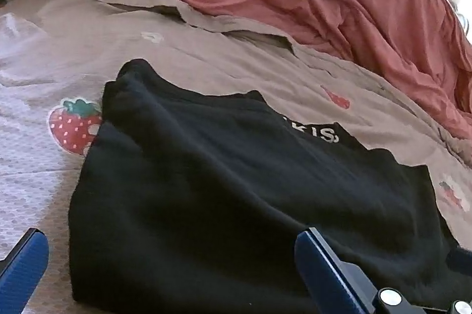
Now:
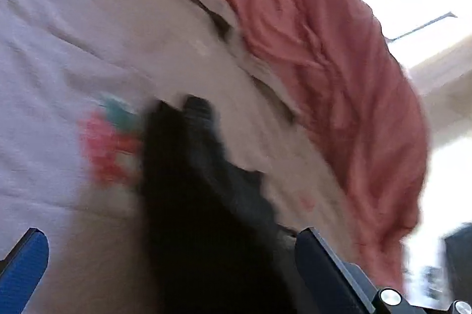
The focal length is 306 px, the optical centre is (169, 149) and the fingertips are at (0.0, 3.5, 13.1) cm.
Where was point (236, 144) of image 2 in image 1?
[217, 83]
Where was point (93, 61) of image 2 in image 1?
[47, 86]
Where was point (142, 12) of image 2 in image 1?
[81, 40]
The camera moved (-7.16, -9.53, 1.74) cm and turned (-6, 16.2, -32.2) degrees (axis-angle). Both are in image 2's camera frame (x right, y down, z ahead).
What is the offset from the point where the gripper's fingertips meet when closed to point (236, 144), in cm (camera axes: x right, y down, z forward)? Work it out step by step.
Match in image 1: (217, 83)
Lens distortion: small
Corrected for the turn = (217, 83) rotated by (6, -16.2, 32.2) degrees = (171, 64)
Disparity in y = 64 - 144 = -80 px
Pixels from centre = 64 - 149 = -85 px
Depth = (focal length * move down - pixels from centre * move ahead) / disparity = (306 * (-9.53) - (-85) * 1.74) / (-80) = (-2916.18 - (-147.9)) / (-80) = -2768.28 / (-80) = 34.6 cm
Right of the camera = (x - centre x) * depth / focal length = (236 - 169) * 34.6 / 306 = 7.6 cm
Down from the camera = (y - centre y) * depth / focal length = (144 - 149) * 34.6 / 306 = -0.6 cm
From the fingertips = (right, down, depth) - fingertips = (7.6, -0.6, 34.6) - (0.0, 3.5, 13.1) = (7.6, -4.1, 21.5) cm
Between the fingers? no
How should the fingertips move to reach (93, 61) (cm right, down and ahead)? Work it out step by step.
Match in image 1: (47, 86)
Lens distortion: too large to triangulate
Estimated depth: about 20.7 cm
Right of the camera: about -5.4 cm
Down from the camera: about -6.3 cm
From the fingertips = (right, down, depth) - fingertips = (-5.4, -6.3, 20.7) - (0.0, 3.5, 13.1) = (-5.4, -9.8, 7.6) cm
Between the fingers? no
